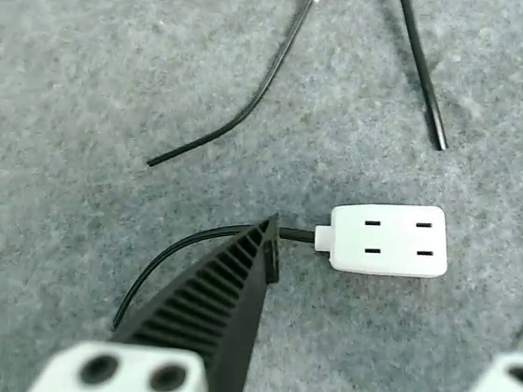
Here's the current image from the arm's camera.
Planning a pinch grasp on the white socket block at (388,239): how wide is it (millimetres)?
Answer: 30mm
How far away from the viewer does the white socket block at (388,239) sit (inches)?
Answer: 7.1in
